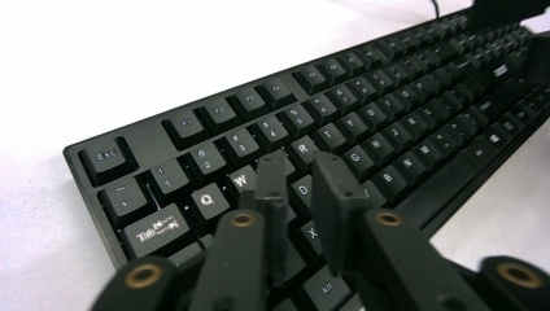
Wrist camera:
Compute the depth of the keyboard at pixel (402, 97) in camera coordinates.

Roughly 7.5 inches.

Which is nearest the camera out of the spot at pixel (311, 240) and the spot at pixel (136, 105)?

The spot at pixel (311, 240) is nearer the lens.

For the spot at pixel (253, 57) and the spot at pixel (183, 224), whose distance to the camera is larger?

The spot at pixel (253, 57) is the more distant one.

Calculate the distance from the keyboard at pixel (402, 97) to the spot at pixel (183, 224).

Around 6.3 inches.

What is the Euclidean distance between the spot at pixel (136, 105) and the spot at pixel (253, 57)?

Somewhere around 3.5 inches.

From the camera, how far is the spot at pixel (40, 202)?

Its depth is about 4.9 inches.

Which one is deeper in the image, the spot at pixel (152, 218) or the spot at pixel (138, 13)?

the spot at pixel (138, 13)

